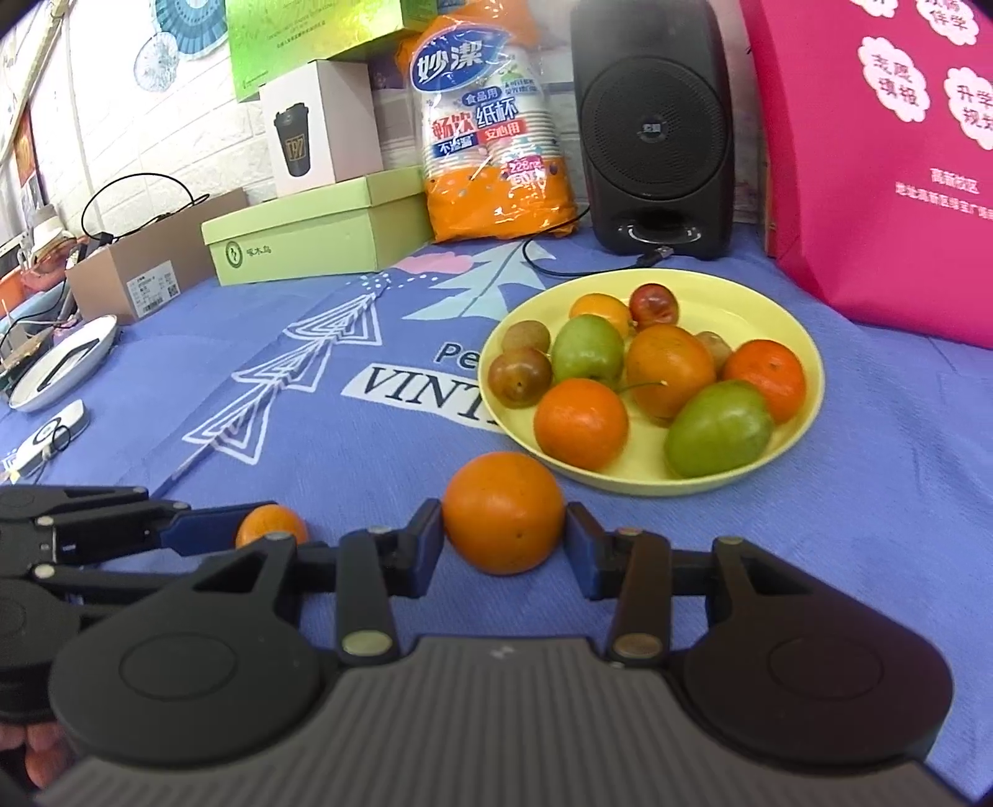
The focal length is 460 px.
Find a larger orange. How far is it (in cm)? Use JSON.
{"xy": [503, 511], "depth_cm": 12.4}
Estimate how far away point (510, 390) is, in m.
0.228
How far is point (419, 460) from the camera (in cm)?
21.5
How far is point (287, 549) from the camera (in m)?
0.082
